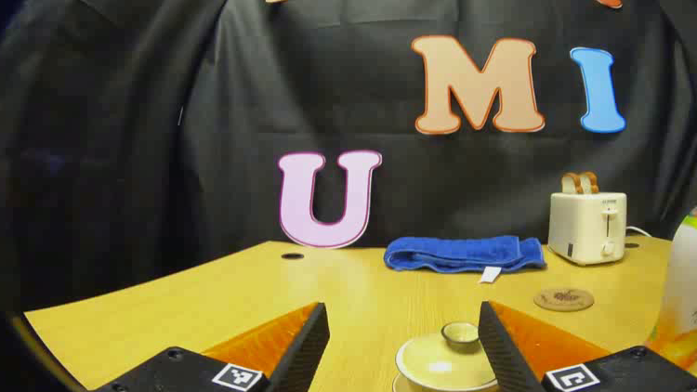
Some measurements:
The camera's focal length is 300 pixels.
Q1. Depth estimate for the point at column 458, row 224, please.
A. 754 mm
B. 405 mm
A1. A.

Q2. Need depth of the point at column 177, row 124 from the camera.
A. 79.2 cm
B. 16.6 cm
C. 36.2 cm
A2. A.

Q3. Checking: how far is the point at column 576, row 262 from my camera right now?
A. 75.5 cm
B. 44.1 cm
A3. B.

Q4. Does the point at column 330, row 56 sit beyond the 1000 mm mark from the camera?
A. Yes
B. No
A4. B.

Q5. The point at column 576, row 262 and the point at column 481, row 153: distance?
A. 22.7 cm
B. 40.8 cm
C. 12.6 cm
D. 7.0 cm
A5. B.

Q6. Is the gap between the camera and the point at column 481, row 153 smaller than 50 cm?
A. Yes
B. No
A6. B.

